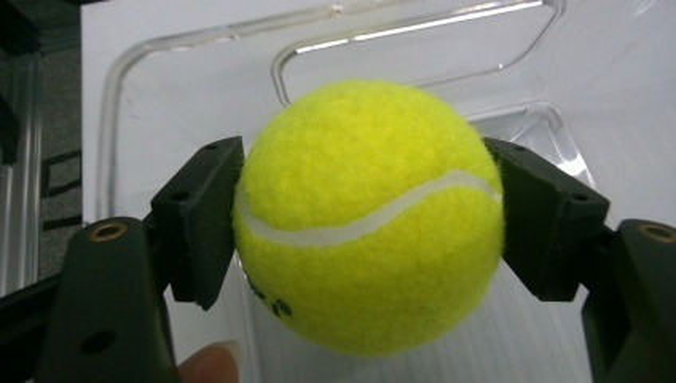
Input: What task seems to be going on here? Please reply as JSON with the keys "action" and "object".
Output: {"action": "gripping", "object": "tennis ball"}
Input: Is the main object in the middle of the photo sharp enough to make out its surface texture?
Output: Yes, its fuzzy texture shows
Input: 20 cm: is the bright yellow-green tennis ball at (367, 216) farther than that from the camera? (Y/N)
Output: N.
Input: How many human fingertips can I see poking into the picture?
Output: Just one
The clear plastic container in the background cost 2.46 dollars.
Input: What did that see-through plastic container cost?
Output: 2.46 dollars
